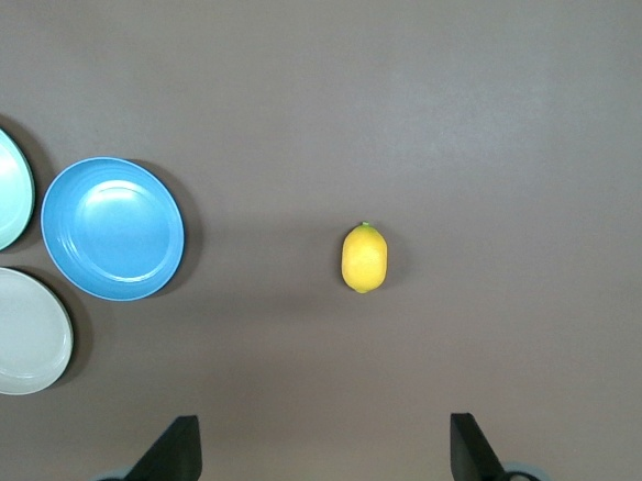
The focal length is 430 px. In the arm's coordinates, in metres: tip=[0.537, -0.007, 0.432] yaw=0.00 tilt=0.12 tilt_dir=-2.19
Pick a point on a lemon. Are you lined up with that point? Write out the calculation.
Lemon: pixel (363, 258)
Where the gripper would land: (363, 249)
Offset right in the image ≈ 0.001 m
Offset up in the image ≈ -0.011 m
Image right, in the arm's axes = (cos(yaw), sin(yaw)) = (cos(0.00), sin(0.00)) = (1.000, 0.000)
Image up, in the arm's axes = (-sin(yaw), cos(yaw)) = (0.000, 1.000)
Move = offset right * image right + offset up * image up = 0.001 * (1.000, 0.000) + (-0.011) * (0.000, 1.000) = (0.001, -0.011) m
New position = tip + move = (0.537, -0.007) + (0.001, -0.011) = (0.538, -0.018) m
Length of the move = sqrt(0.001^2 + (-0.011)^2) = 0.011 m
Lined up (within 0.02 m)? 0.011 < 0.02, so yes
